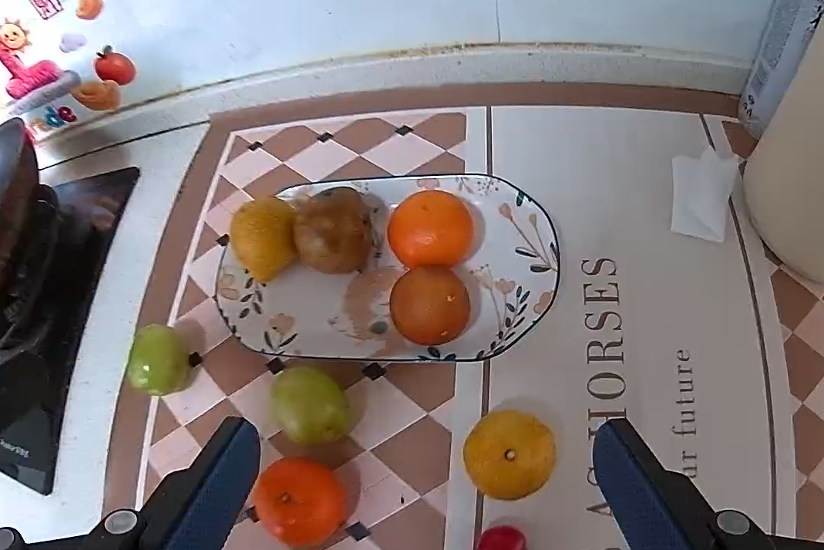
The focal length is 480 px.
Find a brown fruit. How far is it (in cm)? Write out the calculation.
Position in the image: (429, 304)
Edge pixels: (430, 265), (430, 345)
Size in the image = 345 - 265 = 80 px
Real size ≈ 5.2 cm
Distance from the camera = focal length · real size / size in the image = 480 · 5.2 / 80 = 31.2 cm
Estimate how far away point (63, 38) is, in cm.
37.5
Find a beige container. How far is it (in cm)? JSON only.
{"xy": [815, 210], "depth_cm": 26.9}
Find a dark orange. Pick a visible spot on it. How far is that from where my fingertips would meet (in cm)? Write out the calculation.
Where the fingertips would meet: pixel (428, 426), depth ≈ 12.9 cm
Dark orange: pixel (429, 227), depth ≈ 33.0 cm
Forward = object depth - fingertip depth = 33.0 - 12.9 = 20.1 cm
Right of the fingertips ≈ 0.2 cm
Down from the fingertips ≈ -8.3 cm
Distance = √(forward² + right² + down²) = √(20.1² + 0.2² + (-8.3)²) = 21.7 cm
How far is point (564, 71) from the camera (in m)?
0.430
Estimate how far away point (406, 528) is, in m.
0.299
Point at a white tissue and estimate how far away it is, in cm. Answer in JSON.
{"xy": [704, 182], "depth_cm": 35.0}
